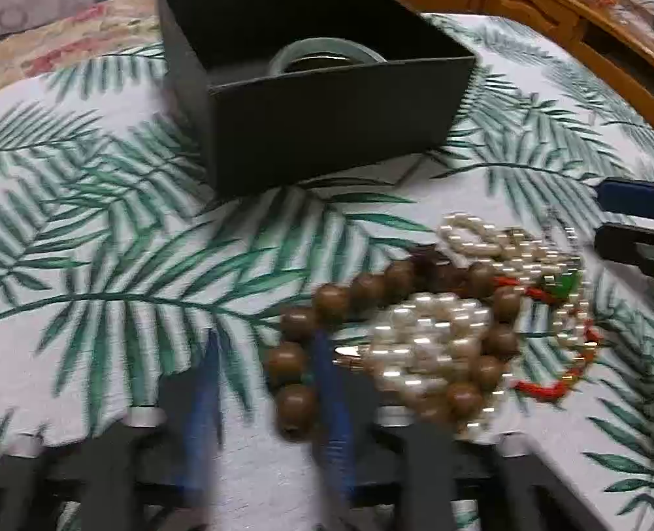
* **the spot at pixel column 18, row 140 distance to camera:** 0.170 metres
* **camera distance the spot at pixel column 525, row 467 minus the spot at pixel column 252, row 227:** -0.093 metres
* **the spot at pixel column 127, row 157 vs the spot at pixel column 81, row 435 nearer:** The spot at pixel column 81, row 435
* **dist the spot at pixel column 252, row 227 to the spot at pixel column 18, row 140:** 0.154 metres
